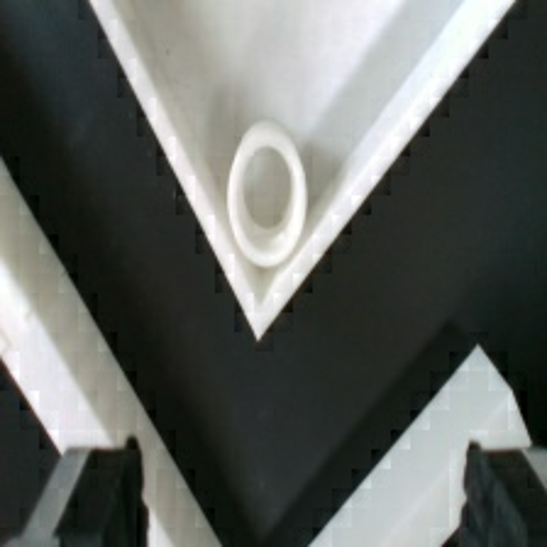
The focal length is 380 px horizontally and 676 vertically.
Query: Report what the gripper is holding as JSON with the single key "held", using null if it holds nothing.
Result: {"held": null}
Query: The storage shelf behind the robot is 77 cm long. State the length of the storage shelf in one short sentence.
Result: The storage shelf is 77 cm long.
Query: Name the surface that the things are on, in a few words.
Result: A plain black surface
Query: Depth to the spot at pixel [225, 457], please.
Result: Approx. 20.7 cm.
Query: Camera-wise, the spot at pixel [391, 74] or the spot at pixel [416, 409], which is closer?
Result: The spot at pixel [391, 74].
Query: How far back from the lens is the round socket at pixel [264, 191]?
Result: Approx. 18.4 cm.
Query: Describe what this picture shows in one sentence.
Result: A wrist camera looks down past two dark gripper fingers at the corner of a white piece with a raised rim and a round ring inside it, with white bars on either side.
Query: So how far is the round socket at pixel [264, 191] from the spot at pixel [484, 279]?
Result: Approx. 11.4 cm.
